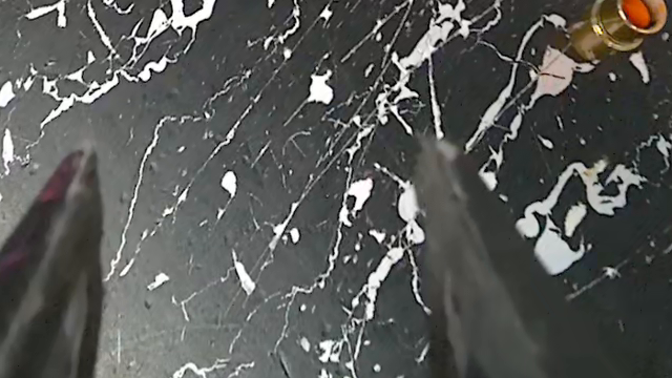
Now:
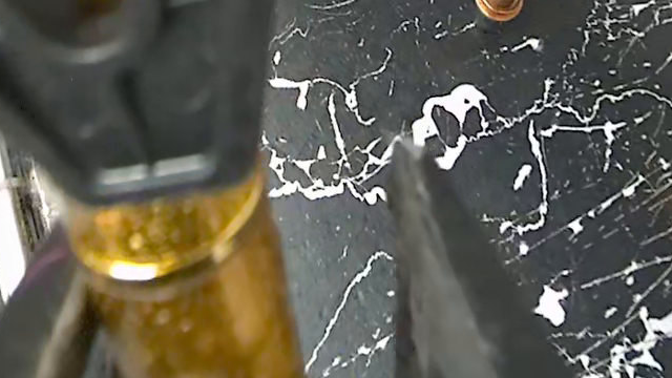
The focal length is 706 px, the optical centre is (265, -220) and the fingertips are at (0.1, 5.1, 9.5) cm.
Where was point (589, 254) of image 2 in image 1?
[342, 31]
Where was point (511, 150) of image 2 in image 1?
out of view
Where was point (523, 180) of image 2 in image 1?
out of view
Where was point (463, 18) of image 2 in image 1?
out of view
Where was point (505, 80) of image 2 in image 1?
out of view
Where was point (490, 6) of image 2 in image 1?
out of view
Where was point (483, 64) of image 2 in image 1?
out of view
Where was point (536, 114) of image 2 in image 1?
out of view
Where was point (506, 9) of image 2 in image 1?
out of view
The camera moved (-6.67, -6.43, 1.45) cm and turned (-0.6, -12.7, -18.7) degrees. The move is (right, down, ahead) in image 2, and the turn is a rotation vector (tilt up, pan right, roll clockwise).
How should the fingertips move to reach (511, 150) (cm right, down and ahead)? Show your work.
Match in image 1: out of view, so can't triangulate
Depth ≈ 31.0 cm
Right of the camera ≈ 10.9 cm
Down from the camera ≈ 15.2 cm
From the fingertips = (right, down, depth) - fingertips = (10.9, 15.2, 31.0) - (0.1, 5.1, 9.5) = (10.8, 10.1, 21.5) cm
Between the fingers? no
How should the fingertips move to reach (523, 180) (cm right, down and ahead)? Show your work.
Match in image 1: out of view, so can't triangulate
Depth ≈ 30.4 cm
Right of the camera ≈ 11.1 cm
Down from the camera ≈ 16.1 cm
From the fingertips = (right, down, depth) - fingertips = (11.1, 16.1, 30.4) - (0.1, 5.1, 9.5) = (11.0, 11.0, 20.9) cm
Between the fingers? no
